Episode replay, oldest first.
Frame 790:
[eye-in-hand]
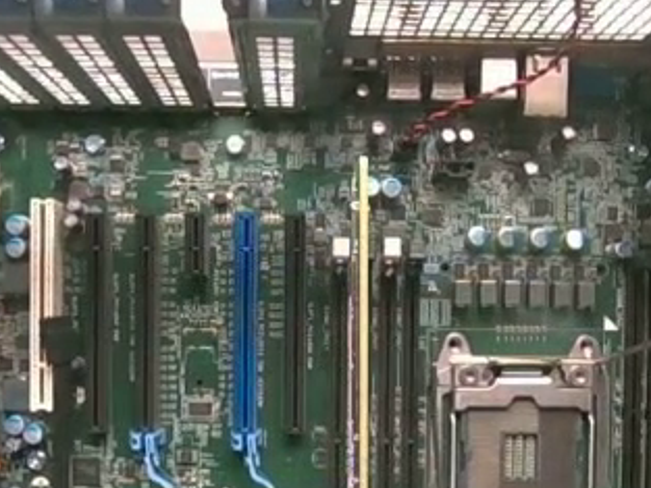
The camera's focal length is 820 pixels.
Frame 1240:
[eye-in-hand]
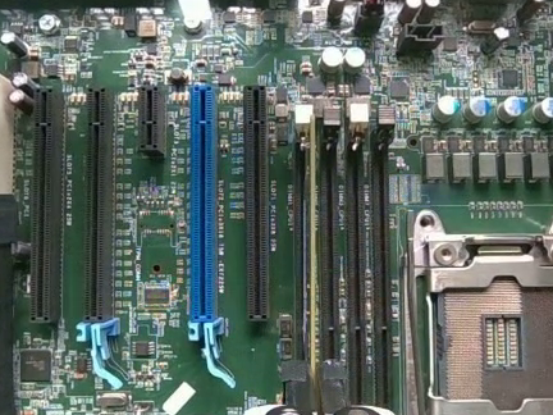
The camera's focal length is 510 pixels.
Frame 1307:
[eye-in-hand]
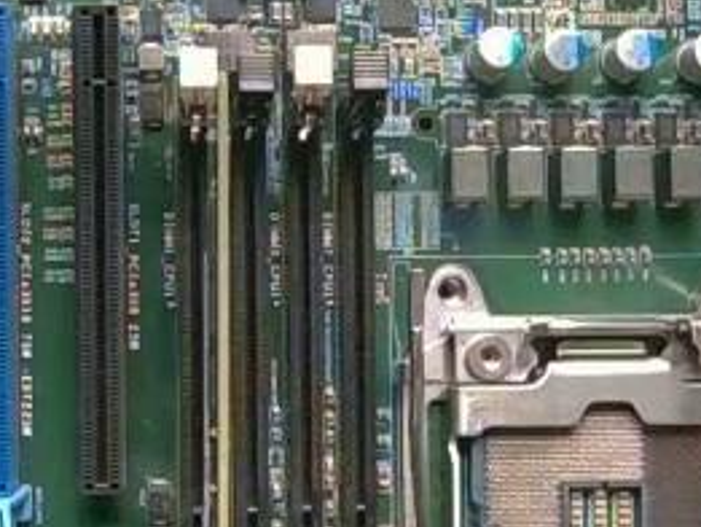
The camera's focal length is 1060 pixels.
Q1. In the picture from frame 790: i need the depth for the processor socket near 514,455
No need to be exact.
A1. about 0.34m

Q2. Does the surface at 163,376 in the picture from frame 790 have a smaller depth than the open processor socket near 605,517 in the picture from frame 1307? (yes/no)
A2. no

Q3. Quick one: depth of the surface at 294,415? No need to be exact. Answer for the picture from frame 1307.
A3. about 0.20m

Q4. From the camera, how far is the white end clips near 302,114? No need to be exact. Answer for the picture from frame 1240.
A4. about 0.19m

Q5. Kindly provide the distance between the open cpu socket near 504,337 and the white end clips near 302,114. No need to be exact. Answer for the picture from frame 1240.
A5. about 0.12m

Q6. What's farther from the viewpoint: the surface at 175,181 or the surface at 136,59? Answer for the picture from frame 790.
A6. the surface at 175,181

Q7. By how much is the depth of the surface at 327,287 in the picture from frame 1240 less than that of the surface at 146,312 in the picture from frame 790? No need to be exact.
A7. 0.13m

